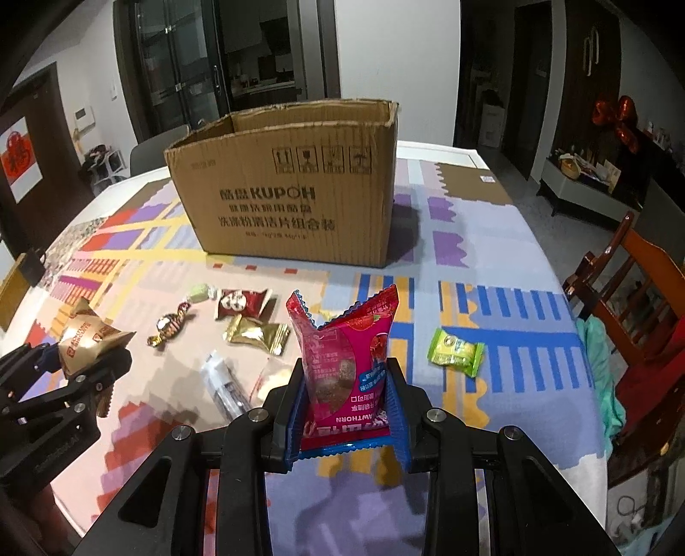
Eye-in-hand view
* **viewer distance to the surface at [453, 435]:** 0.063 m
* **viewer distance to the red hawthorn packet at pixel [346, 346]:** 0.097 m
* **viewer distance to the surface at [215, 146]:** 0.187 m
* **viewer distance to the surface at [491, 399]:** 0.177 m
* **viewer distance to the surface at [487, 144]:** 2.638 m
